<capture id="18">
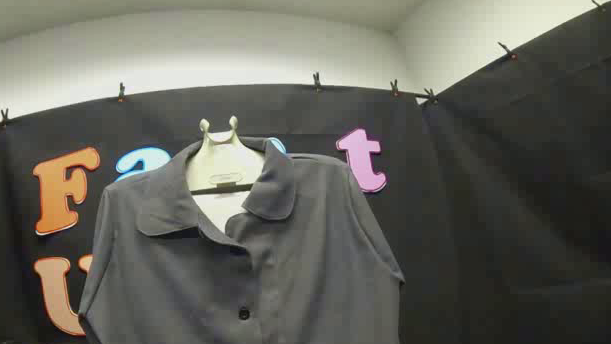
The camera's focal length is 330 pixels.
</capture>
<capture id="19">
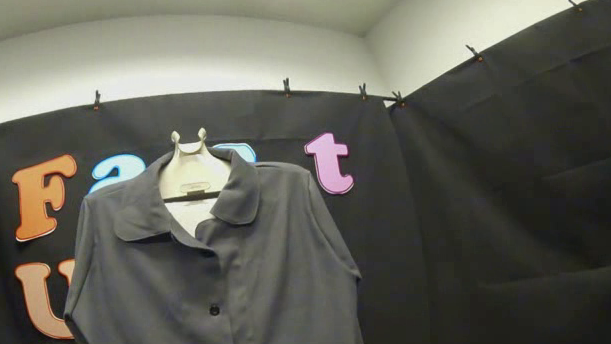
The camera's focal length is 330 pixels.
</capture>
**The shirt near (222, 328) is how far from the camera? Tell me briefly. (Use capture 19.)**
It's roughly 0.372 m from the lens.

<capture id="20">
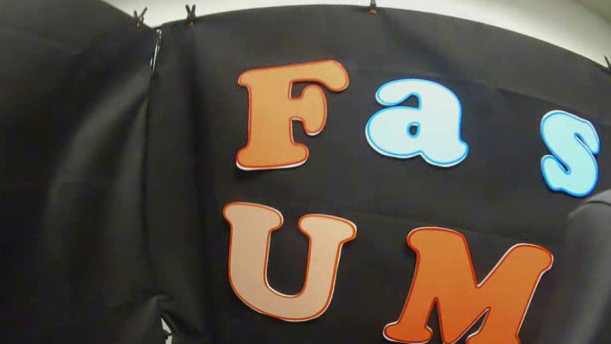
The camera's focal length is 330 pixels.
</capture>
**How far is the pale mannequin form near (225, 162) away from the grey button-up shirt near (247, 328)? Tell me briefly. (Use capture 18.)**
About 0.272 m, straight-line.

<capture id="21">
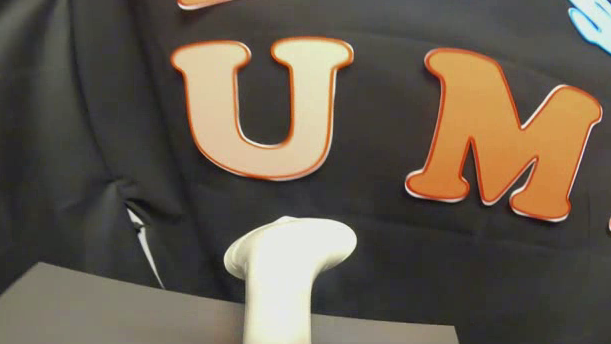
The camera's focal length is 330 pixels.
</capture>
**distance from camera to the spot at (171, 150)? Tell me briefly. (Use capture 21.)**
Around 0.717 m.

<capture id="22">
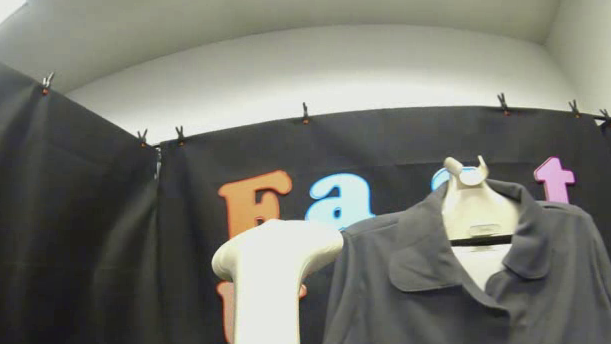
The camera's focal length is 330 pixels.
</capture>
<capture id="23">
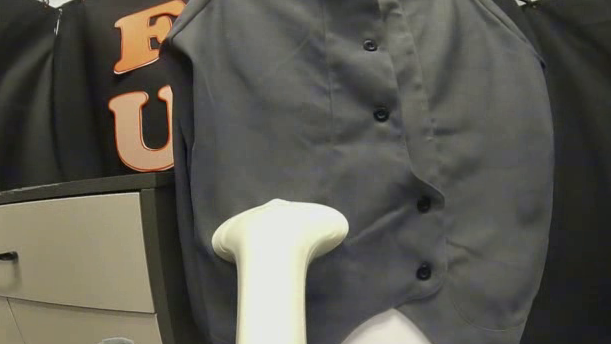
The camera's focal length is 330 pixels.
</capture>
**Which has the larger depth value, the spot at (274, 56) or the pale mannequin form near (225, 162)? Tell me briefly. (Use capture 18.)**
My answer is the spot at (274, 56).

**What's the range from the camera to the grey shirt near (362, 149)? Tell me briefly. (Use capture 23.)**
The grey shirt near (362, 149) sits about 0.305 m away.

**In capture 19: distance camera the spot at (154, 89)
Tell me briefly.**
The depth is 1.428 m.

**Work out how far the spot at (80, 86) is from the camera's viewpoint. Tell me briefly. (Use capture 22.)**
2.200 m.

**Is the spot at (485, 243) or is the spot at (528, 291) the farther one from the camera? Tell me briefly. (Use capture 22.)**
I'd go with the spot at (485, 243).

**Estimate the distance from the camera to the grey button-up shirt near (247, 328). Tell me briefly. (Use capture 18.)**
Looks like 0.343 m.

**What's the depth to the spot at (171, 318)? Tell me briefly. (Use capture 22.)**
Looks like 1.070 m.

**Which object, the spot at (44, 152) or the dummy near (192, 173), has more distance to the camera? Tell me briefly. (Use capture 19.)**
The spot at (44, 152) is deeper.

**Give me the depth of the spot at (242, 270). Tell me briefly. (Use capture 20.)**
I'd estimate 0.808 m.

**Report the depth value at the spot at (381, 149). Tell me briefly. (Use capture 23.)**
0.304 m or so.

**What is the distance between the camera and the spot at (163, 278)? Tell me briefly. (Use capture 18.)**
I'd say 0.357 m.

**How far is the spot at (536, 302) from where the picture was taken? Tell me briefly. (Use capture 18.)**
The spot at (536, 302) sits about 0.816 m away.

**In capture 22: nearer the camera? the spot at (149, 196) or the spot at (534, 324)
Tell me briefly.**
The spot at (534, 324) is in front.

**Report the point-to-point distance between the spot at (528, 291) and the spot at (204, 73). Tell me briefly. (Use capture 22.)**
Just about 1.978 m.

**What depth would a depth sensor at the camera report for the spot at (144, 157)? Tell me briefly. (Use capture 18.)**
I'd estimate 1.083 m.

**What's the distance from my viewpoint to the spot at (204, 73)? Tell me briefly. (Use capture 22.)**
About 1.869 m.

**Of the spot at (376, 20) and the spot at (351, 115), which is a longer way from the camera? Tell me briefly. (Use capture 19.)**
Farther: the spot at (376, 20)

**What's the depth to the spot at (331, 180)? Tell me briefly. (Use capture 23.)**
Roughly 0.302 m.

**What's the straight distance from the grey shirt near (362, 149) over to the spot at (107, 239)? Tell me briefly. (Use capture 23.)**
0.272 m

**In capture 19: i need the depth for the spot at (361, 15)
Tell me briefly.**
Around 2.192 m.

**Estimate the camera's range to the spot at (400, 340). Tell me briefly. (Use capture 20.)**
Close to 0.661 m.

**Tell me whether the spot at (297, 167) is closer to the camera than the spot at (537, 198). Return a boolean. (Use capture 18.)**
true

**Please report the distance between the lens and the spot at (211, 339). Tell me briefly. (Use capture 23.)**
Depth: 0.291 m.

